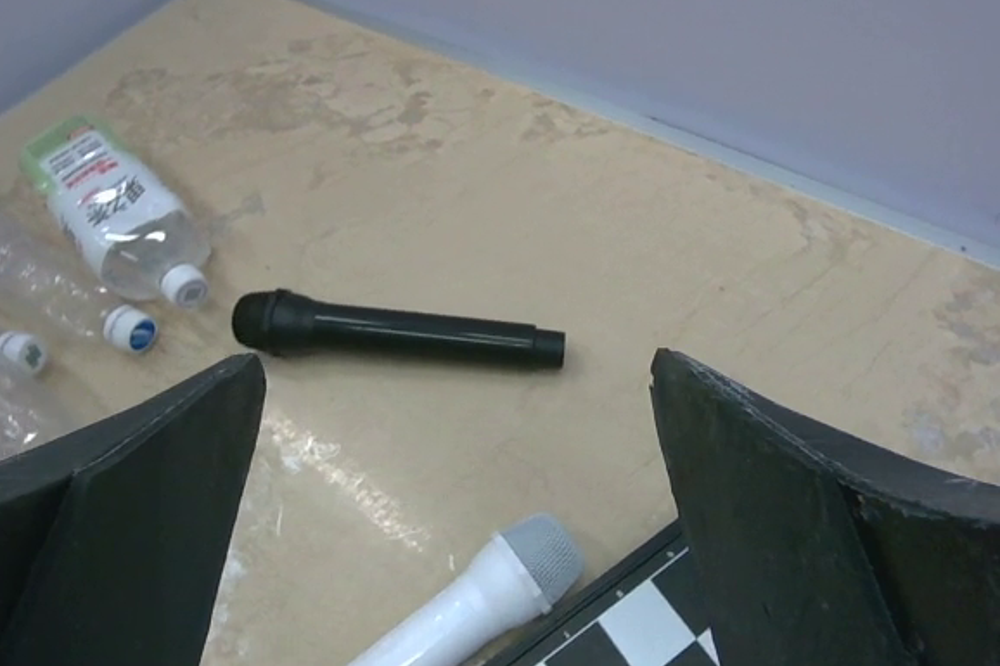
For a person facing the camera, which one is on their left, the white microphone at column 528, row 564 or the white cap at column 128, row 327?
The white microphone.
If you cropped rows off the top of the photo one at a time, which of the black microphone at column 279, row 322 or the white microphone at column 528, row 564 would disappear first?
The black microphone.
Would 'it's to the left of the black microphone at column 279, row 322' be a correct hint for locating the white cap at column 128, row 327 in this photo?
Yes.
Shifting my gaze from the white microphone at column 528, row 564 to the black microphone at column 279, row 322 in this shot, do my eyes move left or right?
Left.
